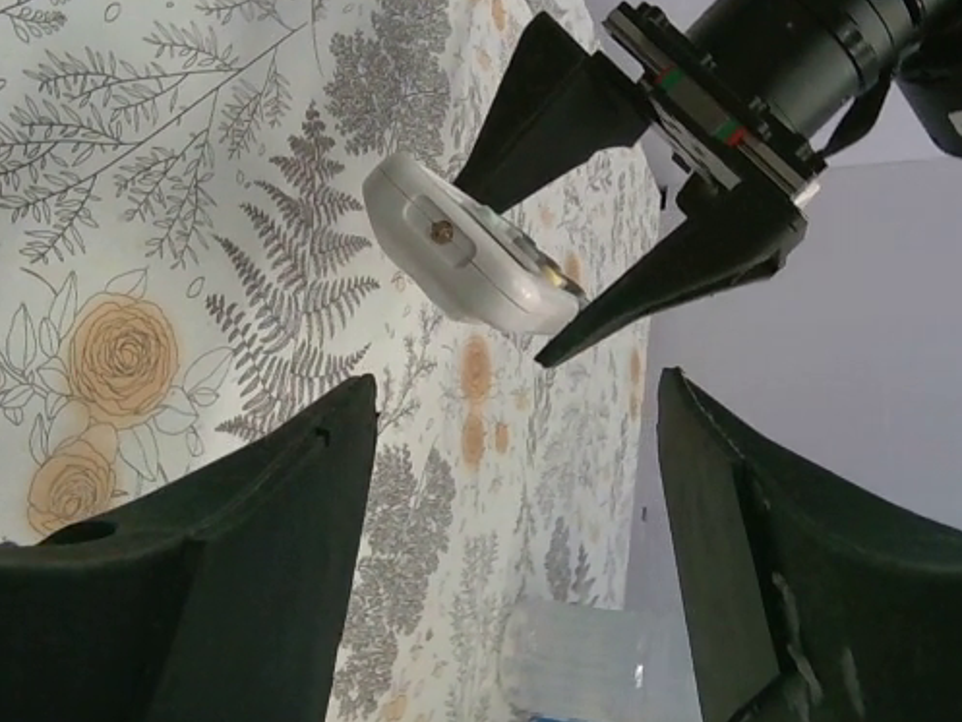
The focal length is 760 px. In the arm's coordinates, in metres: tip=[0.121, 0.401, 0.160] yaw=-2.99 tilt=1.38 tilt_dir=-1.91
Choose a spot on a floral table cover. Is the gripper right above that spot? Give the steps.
Floral table cover: pixel (180, 24)
Going straight down, the gripper lands at: (27, 398)
Error right in the image ≈ 0.035 m
Error up in the image ≈ 0.127 m
Image right, in the arm's axes = (cos(yaw), sin(yaw)) = (cos(-2.99), sin(-2.99)) = (-0.989, -0.151)
Image up, in the arm's axes = (-sin(yaw), cos(yaw)) = (0.151, -0.989)
Move = error right · image right + error up · image up = 0.035 · (-0.989, -0.151) + 0.127 · (0.151, -0.989) = (-0.015, -0.131) m
Goal = tip + move = (0.121, 0.401) + (-0.015, -0.131) = (0.106, 0.270) m
Length of the move = √((-0.015)² + (-0.131)²) = 0.132 m
Lined up (within 0.02 m)? 0.132 ≥ 0.02, so no
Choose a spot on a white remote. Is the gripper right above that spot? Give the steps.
White remote: pixel (477, 266)
Going straight down, the gripper lands at: (27, 398)
Error right in the image ≈ 0.009 m
Error up in the image ≈ 0.028 m
Image right, in the arm's axes = (cos(yaw), sin(yaw)) = (cos(-2.99), sin(-2.99)) = (-0.989, -0.151)
Image up, in the arm's axes = (-sin(yaw), cos(yaw)) = (0.151, -0.989)
Move = error right · image right + error up · image up = 0.009 · (-0.989, -0.151) + 0.028 · (0.151, -0.989) = (-0.005, -0.029) m
Goal = tip + move = (0.121, 0.401) + (-0.005, -0.029) = (0.116, 0.372) m
Length of the move = √((-0.005)² + (-0.029)²) = 0.029 m
Lined up (within 0.02 m)? 0.029 ≥ 0.02, so no
